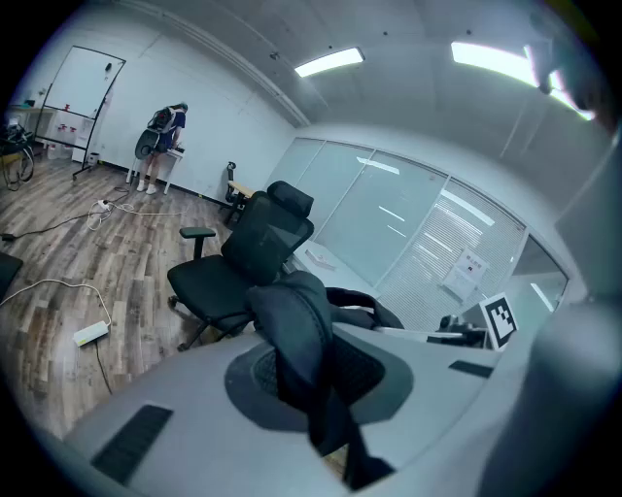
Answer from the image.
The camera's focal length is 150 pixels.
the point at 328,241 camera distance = 2.02 m
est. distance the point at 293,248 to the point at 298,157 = 2.65 m
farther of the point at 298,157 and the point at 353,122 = The point at 298,157
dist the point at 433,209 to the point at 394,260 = 0.74 m
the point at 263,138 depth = 2.78 m
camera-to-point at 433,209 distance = 1.30 m
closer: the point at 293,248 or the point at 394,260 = The point at 293,248
